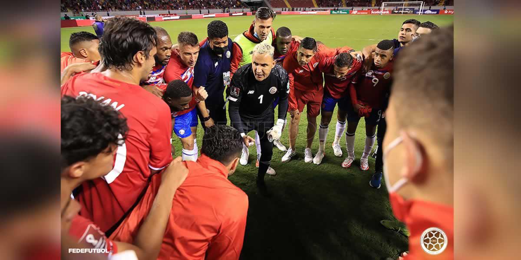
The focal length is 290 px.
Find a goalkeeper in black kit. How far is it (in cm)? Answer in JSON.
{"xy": [259, 103], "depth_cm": 256.4}
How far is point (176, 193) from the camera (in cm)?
118.8
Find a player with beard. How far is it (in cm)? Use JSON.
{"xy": [138, 114], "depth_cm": 106.2}
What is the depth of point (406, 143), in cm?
64.4
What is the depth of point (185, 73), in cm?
269.7
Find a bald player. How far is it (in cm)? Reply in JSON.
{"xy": [160, 56], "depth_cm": 260.8}
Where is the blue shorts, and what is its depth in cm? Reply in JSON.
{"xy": [367, 120], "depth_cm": 292.9}
